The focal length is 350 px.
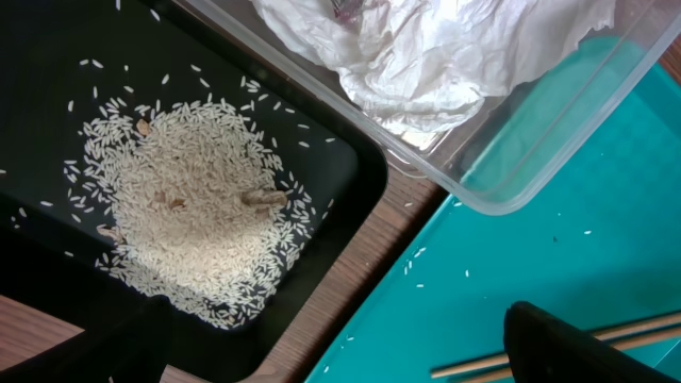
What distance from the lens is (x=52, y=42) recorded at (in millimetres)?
197

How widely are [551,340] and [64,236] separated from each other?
27.4 centimetres

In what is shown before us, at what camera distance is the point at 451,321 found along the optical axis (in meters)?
0.28

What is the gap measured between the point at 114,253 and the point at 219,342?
0.10 m

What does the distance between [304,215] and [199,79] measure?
0.11 metres

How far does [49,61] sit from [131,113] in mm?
51

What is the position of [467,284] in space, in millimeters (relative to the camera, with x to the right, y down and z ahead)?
(101, 73, 276)

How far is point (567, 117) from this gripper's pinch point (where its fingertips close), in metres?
0.13

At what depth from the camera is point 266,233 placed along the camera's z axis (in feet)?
0.80

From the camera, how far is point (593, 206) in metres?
0.27

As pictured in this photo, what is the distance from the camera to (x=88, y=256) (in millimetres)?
231

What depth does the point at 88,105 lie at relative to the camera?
0.682ft

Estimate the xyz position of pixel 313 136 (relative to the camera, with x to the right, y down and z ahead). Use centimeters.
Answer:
(-1.9, -3.7, 23.0)

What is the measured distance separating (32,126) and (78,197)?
49 mm

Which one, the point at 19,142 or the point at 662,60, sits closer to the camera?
the point at 19,142

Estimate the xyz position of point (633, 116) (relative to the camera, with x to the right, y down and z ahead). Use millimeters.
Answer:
(219, -57, 256)

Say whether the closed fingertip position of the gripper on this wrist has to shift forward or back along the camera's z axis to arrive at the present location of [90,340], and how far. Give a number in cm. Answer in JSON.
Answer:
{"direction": "back", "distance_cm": 2.9}

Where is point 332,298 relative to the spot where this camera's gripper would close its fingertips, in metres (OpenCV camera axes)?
(-0.006, 0.048, 0.174)

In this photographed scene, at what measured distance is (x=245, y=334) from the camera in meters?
0.26

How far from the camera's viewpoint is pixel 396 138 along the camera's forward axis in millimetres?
217

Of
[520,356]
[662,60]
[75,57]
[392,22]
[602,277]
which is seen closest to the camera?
[520,356]

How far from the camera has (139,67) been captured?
206 mm

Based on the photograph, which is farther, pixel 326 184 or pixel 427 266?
pixel 427 266

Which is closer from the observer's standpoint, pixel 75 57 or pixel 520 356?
pixel 520 356

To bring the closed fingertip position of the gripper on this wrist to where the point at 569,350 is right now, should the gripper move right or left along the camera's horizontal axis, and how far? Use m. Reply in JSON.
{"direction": "right", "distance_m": 0.047}

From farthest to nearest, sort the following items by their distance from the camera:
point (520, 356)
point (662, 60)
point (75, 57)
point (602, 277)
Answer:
1. point (602, 277)
2. point (662, 60)
3. point (75, 57)
4. point (520, 356)

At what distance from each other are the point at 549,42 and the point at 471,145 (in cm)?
7.6
